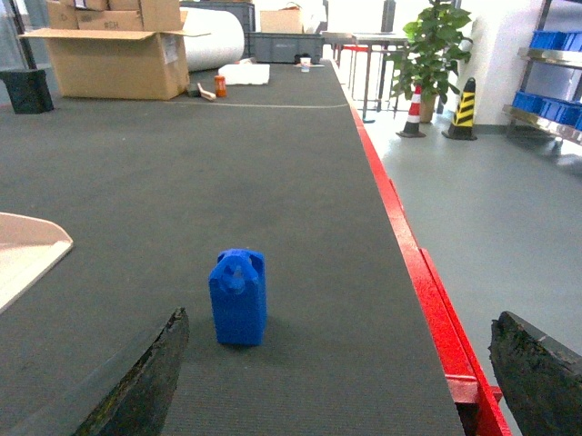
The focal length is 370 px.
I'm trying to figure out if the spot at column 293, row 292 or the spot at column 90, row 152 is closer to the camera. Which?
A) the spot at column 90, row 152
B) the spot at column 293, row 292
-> B) the spot at column 293, row 292
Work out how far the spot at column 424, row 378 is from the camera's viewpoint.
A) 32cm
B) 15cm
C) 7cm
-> A) 32cm
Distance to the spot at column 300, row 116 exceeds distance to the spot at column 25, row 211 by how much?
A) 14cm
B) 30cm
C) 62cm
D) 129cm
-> C) 62cm
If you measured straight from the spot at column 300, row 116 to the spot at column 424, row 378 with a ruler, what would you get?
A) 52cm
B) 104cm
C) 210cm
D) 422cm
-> B) 104cm
